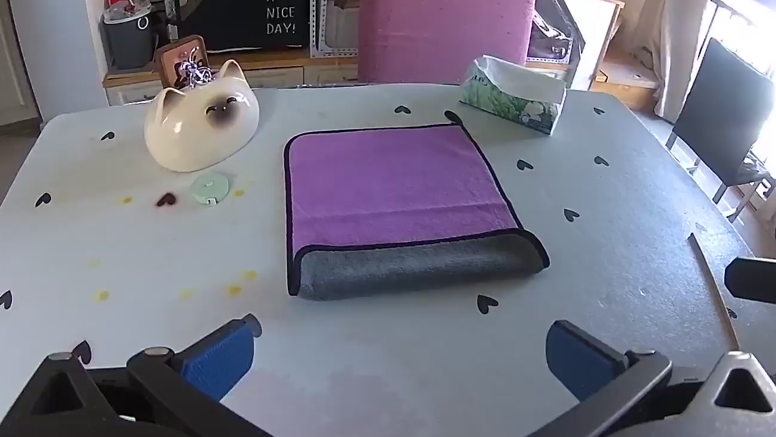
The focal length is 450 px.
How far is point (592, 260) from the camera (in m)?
0.537
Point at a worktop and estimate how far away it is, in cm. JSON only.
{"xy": [104, 262], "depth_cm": 44.5}
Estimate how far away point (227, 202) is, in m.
0.540
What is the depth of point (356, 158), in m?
0.625
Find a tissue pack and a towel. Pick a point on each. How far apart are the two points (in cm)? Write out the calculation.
Tissue pack: at (514, 93), depth ≈ 70.3 cm
Towel: at (401, 203), depth ≈ 56.9 cm
Gap in the image plane ≈ 26.9 cm
Depth gap = 70.3 − 56.9 = 13.4 cm
Total distance = √(gap in the image plane² + depth gap²) = √(26.9² + 13.4²) = 30.1 cm
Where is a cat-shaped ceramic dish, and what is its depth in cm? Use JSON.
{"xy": [199, 125], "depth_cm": 53.8}
